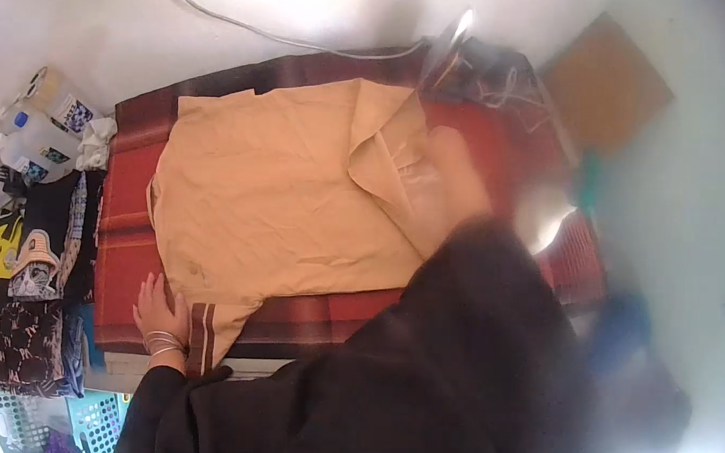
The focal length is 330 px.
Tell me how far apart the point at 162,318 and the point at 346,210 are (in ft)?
1.191

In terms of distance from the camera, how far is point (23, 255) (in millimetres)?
402

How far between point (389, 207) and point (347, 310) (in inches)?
7.17

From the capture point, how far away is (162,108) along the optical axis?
24.16 inches

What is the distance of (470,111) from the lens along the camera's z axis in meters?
0.607

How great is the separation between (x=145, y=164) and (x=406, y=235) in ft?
1.778

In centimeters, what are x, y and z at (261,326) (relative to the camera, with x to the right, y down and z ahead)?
(-15.8, 15.9, 48.9)

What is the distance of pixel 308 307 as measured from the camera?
50.5 centimetres

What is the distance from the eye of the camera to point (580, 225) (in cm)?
56.0

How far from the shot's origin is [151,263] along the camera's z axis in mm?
510

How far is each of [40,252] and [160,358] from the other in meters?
0.346

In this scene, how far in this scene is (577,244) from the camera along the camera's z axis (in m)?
0.541

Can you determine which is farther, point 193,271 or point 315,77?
point 315,77

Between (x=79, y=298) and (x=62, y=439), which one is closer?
(x=79, y=298)

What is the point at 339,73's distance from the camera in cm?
63.0

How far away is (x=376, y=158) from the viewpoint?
0.570 m

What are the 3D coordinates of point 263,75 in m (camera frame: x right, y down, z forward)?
(-0.197, -0.326, 0.630)

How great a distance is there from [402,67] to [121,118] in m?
0.656

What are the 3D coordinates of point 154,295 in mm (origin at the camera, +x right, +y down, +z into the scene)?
(-358, 118, 482)

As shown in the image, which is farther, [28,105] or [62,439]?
[62,439]

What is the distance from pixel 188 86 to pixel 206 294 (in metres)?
0.480
